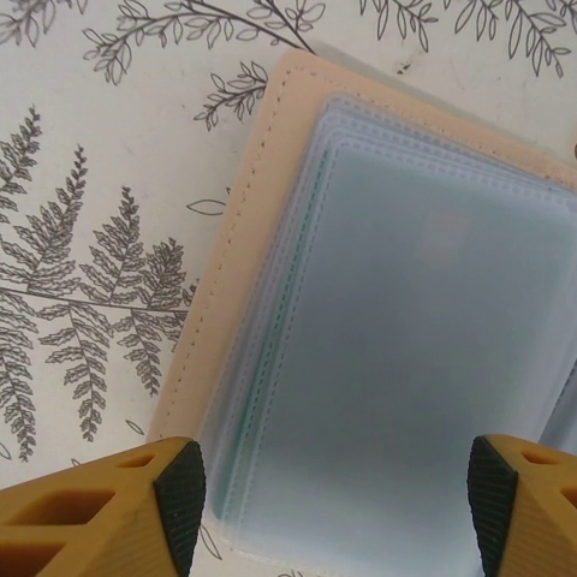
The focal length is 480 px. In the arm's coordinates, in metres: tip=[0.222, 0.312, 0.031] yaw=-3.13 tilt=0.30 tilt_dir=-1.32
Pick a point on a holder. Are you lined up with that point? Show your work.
Holder: at (429, 338)
Going straight down, the gripper lands at: (340, 431)
Gap right in the picture ≈ 0.019 m
Gap up in the picture ≈ 0.022 m
Picture right, in the arm's axes = (cos(yaw), sin(yaw)) = (cos(-3.13), sin(-3.13)) = (-1.000, -0.012)
Picture up, in the arm's axes = (-sin(yaw), cos(yaw)) = (0.012, -1.000)
Move = gap right * picture right + gap up * picture up = 0.019 * (-1.000, -0.012) + 0.022 * (0.012, -1.000) = (-0.019, -0.022) m
Goal = tip + move = (0.222, 0.312) + (-0.019, -0.022) = (0.203, 0.290) m
Length of the move = sqrt((-0.019)^2 + (-0.022)^2) = 0.029 m
Lined up (within 0.02 m)? 0.029 >= 0.02, so no
